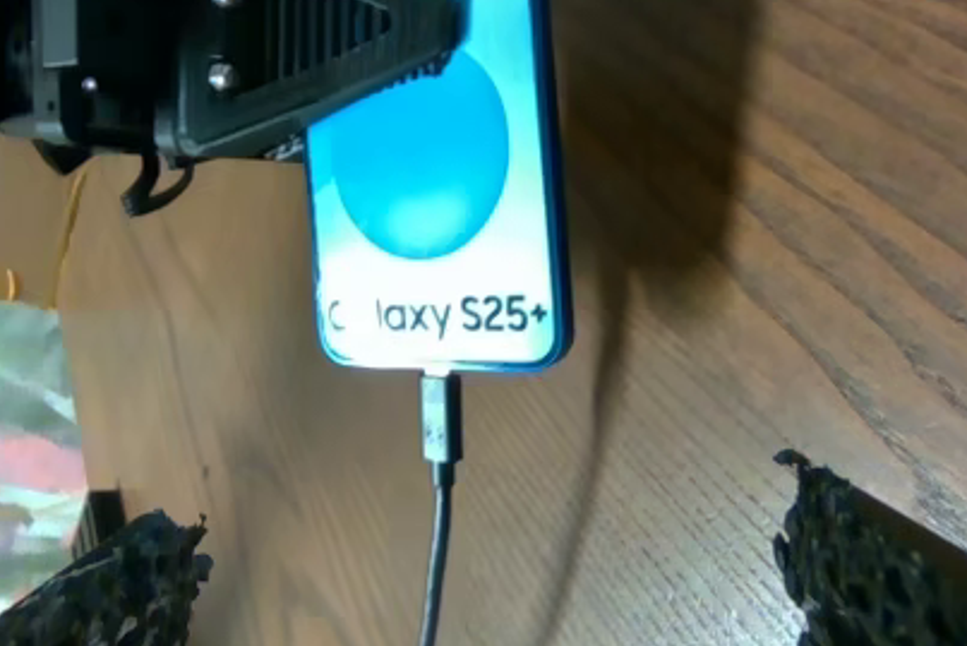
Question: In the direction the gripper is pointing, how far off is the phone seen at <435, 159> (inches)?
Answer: 4 inches

